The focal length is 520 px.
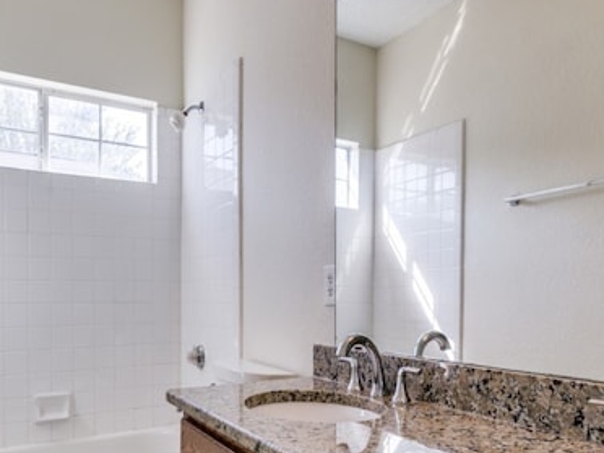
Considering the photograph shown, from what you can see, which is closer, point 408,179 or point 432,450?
point 432,450

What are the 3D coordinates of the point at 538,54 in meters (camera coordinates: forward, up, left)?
(1.18, 0.36, -0.50)

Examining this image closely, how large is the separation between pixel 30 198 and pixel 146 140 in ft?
2.41

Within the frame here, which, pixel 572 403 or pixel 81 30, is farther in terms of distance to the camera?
pixel 81 30

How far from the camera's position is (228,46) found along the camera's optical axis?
2.57 meters

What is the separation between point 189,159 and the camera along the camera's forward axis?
2.96 metres

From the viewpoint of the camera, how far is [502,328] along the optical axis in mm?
1173

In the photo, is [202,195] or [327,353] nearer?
[327,353]

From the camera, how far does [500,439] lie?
0.94 m

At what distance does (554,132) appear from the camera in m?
1.12

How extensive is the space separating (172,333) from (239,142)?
47.3 inches

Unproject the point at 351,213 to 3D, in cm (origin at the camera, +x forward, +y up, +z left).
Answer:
(170, 3, -16)

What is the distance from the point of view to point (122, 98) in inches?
116

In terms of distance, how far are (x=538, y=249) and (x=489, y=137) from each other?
300mm

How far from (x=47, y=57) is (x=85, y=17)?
0.31m

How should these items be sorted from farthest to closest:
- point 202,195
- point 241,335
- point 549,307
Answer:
point 202,195 > point 241,335 > point 549,307

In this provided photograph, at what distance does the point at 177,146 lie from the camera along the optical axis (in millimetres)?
3068

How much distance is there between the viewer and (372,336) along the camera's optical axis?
1575mm

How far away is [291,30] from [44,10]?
1.46 metres

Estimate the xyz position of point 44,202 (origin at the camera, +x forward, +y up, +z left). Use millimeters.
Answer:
(2637, 115, 1306)

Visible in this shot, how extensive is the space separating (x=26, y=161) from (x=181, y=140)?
32.4 inches

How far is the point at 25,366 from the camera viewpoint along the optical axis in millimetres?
2481

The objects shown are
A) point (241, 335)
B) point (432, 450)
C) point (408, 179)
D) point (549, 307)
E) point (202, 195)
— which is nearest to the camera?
point (432, 450)
